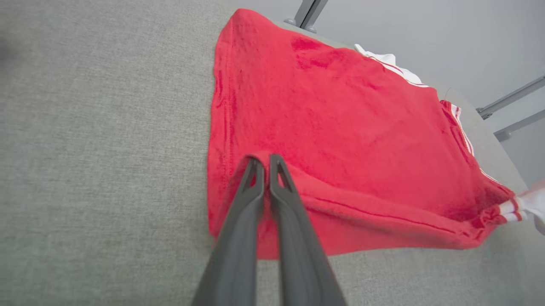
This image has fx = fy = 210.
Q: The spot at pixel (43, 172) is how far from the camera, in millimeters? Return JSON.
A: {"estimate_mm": 119}
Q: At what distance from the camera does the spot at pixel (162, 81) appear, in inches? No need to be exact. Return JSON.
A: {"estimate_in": 7}
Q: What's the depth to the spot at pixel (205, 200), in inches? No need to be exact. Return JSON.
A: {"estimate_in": 6}
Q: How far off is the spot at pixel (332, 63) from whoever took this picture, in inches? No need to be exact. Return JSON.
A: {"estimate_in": 11}
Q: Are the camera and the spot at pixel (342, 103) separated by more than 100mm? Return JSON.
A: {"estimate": true}
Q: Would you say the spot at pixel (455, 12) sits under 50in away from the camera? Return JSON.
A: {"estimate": true}
